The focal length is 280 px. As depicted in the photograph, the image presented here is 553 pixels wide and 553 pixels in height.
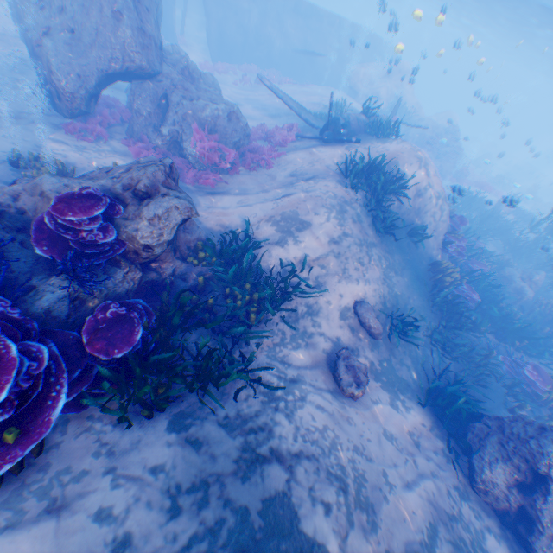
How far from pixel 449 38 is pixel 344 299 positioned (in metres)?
87.5

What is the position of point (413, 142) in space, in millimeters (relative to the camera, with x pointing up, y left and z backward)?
(12035, -12267, -24766)

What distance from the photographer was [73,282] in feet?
14.9

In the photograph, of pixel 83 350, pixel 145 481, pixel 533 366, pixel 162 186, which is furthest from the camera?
pixel 533 366

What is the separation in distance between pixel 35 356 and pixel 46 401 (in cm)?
57

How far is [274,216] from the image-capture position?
9148 mm

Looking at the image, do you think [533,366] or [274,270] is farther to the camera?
[533,366]

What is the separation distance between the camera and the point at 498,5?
27078 mm

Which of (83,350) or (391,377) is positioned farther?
(391,377)

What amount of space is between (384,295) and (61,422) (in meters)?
8.75

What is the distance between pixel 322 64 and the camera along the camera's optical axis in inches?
1159

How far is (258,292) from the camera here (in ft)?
22.1

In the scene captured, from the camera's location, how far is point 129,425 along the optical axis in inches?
135

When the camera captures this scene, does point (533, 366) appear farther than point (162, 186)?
Yes

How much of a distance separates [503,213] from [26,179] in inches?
1046

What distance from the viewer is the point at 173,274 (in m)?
6.94

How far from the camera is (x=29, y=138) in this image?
9.18 m

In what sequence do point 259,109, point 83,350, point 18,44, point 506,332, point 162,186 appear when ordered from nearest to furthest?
point 83,350
point 162,186
point 506,332
point 18,44
point 259,109

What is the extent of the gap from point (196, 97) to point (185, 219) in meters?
8.28

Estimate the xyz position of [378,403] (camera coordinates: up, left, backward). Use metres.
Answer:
(-3.24, -2.62, -7.07)

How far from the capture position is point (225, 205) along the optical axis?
9.95 meters

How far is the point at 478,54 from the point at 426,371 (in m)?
88.7

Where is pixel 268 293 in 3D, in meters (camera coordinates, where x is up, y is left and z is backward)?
(-0.44, 0.21, -7.16)
